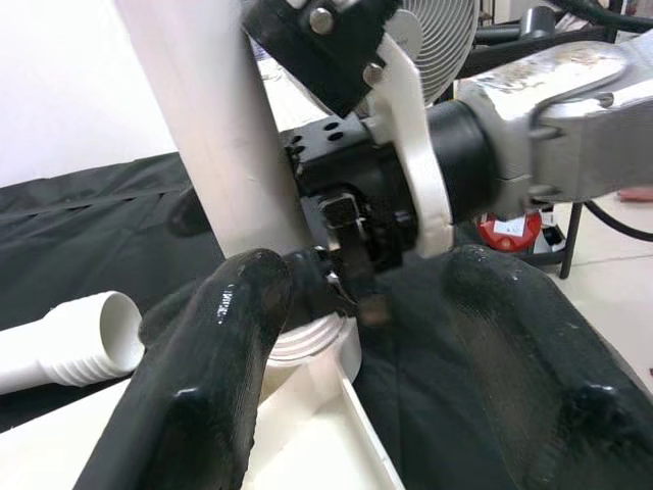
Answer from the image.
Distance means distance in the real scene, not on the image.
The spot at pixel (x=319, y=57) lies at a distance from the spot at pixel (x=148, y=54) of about 0.049 metres.
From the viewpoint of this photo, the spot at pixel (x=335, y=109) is 0.124 metres away.
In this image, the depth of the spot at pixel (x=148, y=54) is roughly 0.117 metres.
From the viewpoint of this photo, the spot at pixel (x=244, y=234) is 0.152 metres away.
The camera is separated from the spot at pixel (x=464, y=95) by 0.159 metres.
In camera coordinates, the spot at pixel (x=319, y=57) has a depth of 0.112 metres.
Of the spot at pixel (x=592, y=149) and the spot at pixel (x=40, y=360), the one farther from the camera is the spot at pixel (x=40, y=360).
